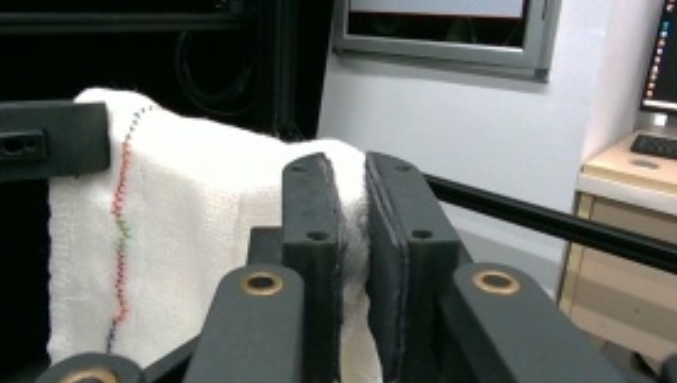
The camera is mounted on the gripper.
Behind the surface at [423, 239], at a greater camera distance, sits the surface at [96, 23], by 97.9cm.
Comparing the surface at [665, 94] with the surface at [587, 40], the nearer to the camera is the surface at [587, 40].
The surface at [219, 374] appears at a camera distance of 5.4cm.
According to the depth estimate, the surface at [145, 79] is 128.5cm from the camera.
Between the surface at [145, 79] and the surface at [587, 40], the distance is 101.9cm.
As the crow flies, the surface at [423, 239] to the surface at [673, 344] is 141.9cm.
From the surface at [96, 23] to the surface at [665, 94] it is 143.1cm.
